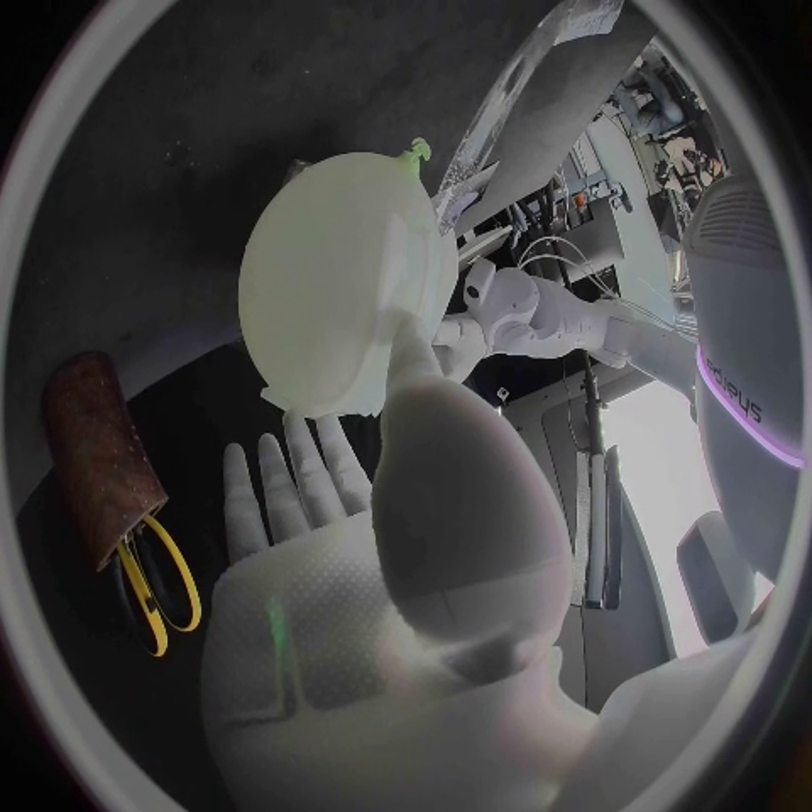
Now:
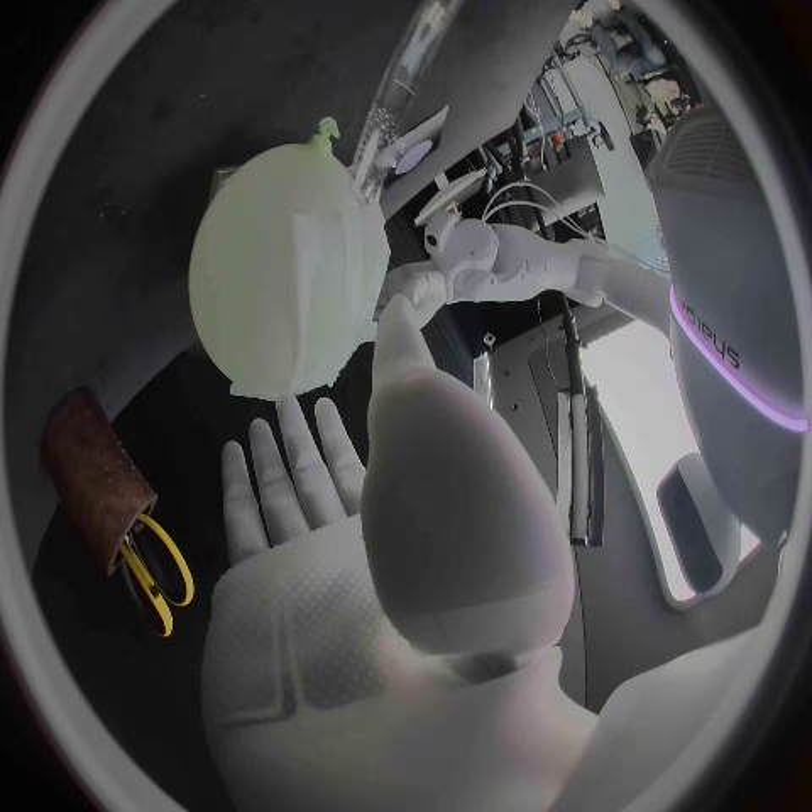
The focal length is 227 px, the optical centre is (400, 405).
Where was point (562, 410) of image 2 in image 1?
[581, 469]
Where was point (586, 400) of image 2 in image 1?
[605, 460]
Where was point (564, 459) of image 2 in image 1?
[581, 519]
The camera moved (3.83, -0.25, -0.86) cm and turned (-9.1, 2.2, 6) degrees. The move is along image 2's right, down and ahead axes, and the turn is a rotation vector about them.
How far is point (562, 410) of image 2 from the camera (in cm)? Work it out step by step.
Same point in image 1: (581, 469)
Lens distortion: too large to triangulate
Depth by eye ≈ 58.2 cm
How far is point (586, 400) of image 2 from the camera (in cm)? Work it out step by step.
Same point in image 1: (605, 460)
Lens distortion: too large to triangulate
Depth by eye ≈ 54.0 cm
